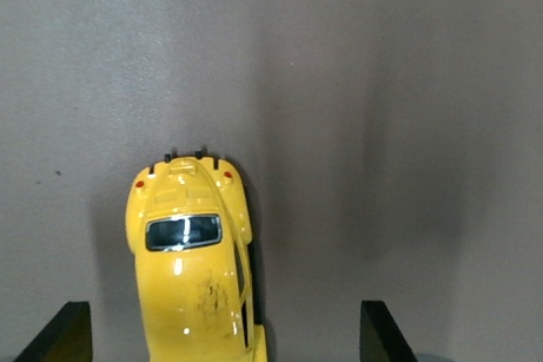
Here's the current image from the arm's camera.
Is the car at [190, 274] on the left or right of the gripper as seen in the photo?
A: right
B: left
B
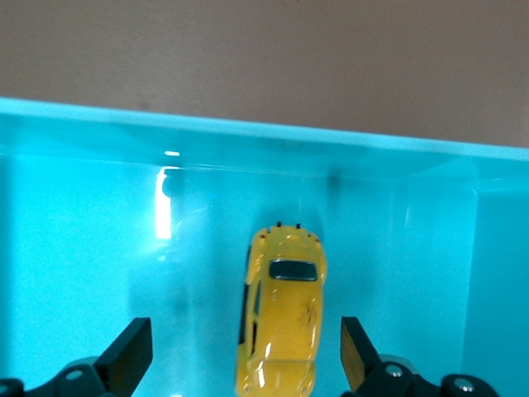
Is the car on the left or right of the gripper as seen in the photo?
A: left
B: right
B
